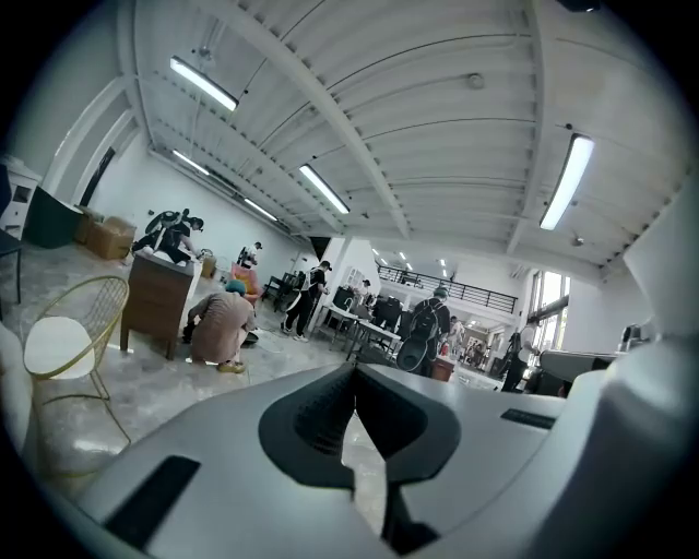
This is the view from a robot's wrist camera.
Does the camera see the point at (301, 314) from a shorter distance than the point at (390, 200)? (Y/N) N.
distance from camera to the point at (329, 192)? 224 centimeters.
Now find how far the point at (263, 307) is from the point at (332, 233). 250 centimeters.
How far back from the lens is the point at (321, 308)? 343 centimeters.
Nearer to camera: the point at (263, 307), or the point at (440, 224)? The point at (440, 224).
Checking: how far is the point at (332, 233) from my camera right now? 413 centimeters.
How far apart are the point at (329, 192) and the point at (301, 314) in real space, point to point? 204 centimeters.
